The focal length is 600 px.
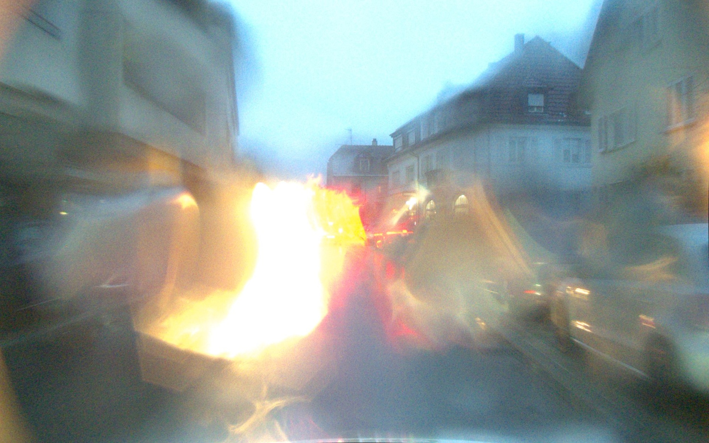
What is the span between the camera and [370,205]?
69953 mm

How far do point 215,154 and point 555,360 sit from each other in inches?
1058

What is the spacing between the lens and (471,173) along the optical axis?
38323 millimetres

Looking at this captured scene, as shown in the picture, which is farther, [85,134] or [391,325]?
[85,134]

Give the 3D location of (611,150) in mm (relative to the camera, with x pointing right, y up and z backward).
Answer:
(9249, 2369, -21924)

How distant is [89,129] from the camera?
15.6 metres

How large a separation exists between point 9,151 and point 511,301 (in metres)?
11.4

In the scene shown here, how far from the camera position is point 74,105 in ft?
42.6

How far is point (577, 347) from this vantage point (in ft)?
22.2

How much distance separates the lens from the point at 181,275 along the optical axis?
603 inches

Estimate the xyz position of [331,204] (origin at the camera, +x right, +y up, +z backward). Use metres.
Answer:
(-3.41, 1.53, -69.60)

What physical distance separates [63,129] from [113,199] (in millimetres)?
6497

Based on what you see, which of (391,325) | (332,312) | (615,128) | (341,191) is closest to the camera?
(391,325)

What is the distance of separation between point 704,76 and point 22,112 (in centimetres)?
1636

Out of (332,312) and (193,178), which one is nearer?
(332,312)

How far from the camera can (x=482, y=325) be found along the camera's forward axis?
9.00 metres

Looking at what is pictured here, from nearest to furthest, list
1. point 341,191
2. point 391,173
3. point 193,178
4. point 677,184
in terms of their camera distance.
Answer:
point 677,184, point 193,178, point 391,173, point 341,191

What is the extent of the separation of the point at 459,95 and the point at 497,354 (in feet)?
116

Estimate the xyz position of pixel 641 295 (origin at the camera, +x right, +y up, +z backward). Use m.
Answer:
(2.38, -0.63, -5.05)

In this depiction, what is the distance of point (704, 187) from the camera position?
1600cm

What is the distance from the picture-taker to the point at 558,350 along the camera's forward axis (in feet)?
23.1

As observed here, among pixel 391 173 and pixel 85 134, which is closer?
pixel 85 134

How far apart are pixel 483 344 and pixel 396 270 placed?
21.2 meters
